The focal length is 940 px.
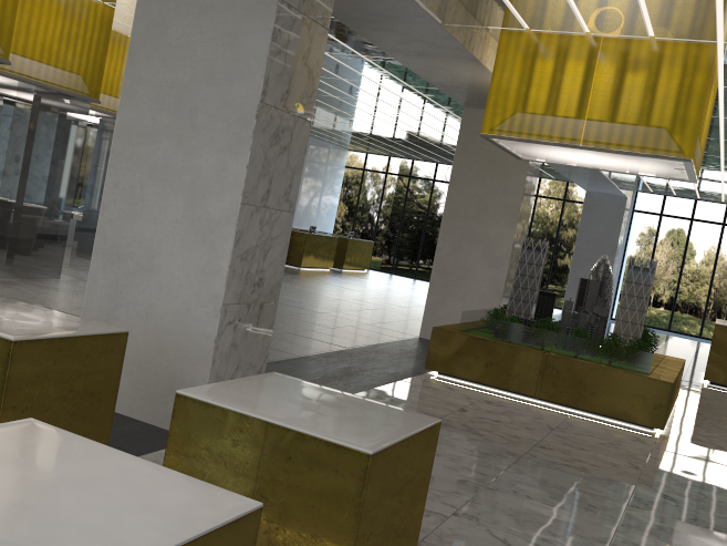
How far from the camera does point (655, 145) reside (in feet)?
51.3

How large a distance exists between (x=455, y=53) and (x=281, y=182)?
280 inches

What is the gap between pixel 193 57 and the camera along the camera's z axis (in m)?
9.30

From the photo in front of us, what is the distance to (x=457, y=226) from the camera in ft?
74.1

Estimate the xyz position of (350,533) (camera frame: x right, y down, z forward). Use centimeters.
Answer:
(-10, 146, 551)

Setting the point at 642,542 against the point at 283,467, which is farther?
the point at 642,542

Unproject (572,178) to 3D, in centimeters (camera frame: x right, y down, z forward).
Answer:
(759, -358, 3831)

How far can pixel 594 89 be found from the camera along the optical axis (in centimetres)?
1590

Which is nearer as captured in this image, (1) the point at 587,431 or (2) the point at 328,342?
(1) the point at 587,431

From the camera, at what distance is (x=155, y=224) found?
9.42 m

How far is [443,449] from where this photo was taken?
11467 millimetres

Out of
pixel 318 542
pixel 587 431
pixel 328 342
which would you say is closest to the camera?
pixel 318 542

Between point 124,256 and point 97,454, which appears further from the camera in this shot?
point 124,256

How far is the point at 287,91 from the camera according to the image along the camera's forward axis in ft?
31.5

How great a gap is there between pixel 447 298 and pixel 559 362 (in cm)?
642

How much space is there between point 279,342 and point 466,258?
22.3ft

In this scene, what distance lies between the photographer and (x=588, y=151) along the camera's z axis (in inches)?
644

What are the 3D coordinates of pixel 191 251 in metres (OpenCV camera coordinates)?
(-1.68, -0.20, 9.28)

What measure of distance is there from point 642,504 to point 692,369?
62.4 feet

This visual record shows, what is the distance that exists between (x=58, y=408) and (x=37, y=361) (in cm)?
54

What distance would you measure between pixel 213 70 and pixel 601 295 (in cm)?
1271

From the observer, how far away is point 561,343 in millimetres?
16725

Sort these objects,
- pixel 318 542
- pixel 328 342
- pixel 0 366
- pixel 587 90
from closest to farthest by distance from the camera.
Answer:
1. pixel 318 542
2. pixel 0 366
3. pixel 587 90
4. pixel 328 342
